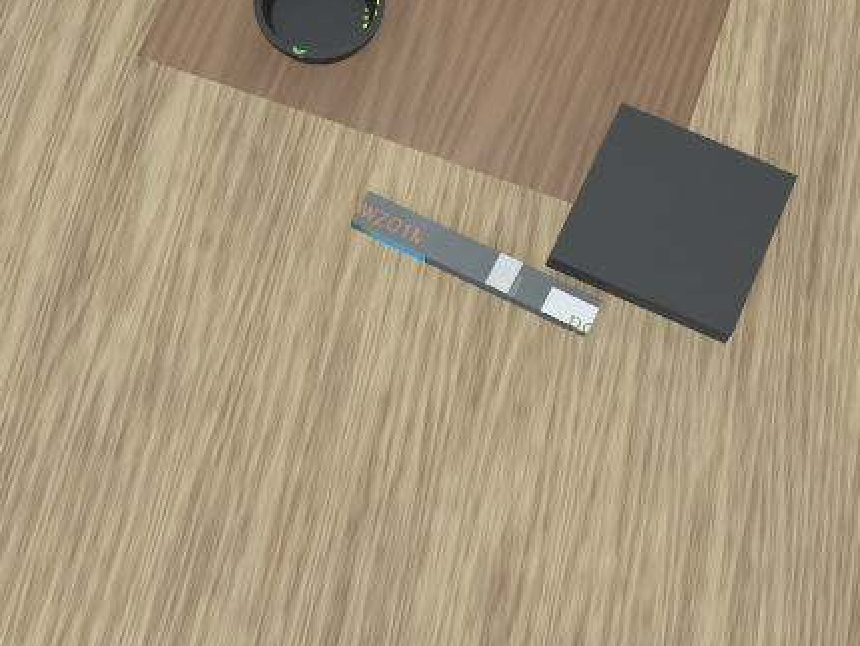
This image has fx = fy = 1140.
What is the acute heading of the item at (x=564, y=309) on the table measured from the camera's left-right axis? approx. 26 degrees
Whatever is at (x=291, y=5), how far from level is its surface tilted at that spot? approx. 0 degrees
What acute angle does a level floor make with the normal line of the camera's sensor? approx. 70 degrees
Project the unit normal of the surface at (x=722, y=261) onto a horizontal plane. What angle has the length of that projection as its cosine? approx. 90 degrees
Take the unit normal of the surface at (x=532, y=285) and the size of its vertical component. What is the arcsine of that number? approx. 90 degrees
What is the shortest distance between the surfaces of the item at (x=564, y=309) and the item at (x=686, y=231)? approx. 6 mm
